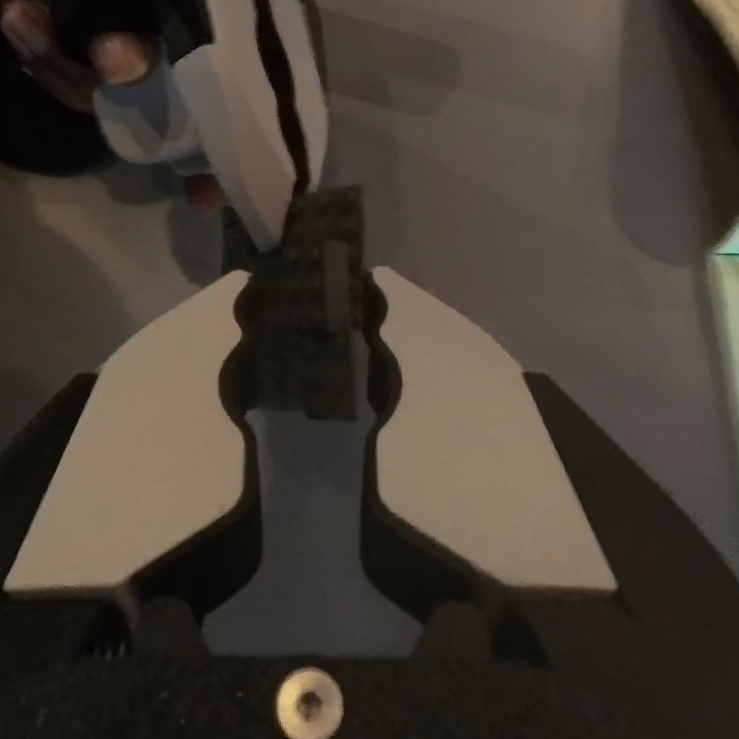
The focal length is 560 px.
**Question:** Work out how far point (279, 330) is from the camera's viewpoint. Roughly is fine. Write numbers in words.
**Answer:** six inches

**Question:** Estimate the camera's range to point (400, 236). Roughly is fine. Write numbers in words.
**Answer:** ten inches

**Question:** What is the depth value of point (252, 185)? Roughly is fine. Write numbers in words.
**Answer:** six inches

